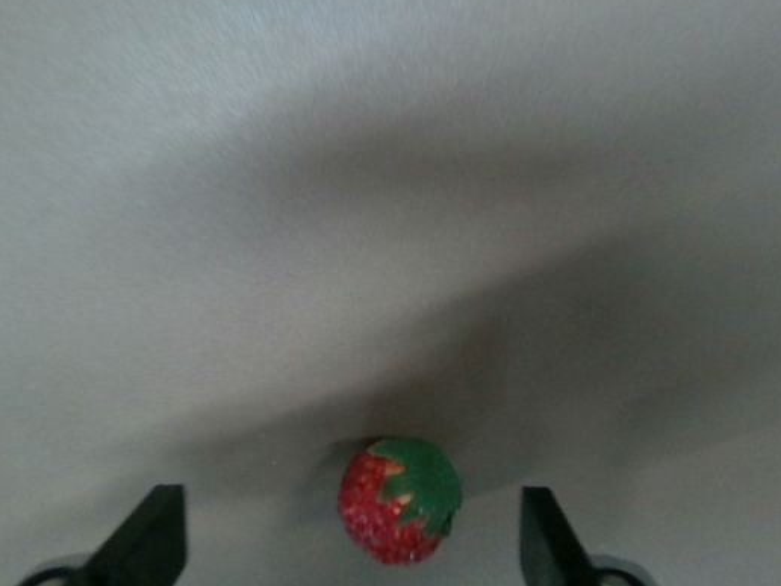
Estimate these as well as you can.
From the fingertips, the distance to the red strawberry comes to 0.9 inches.
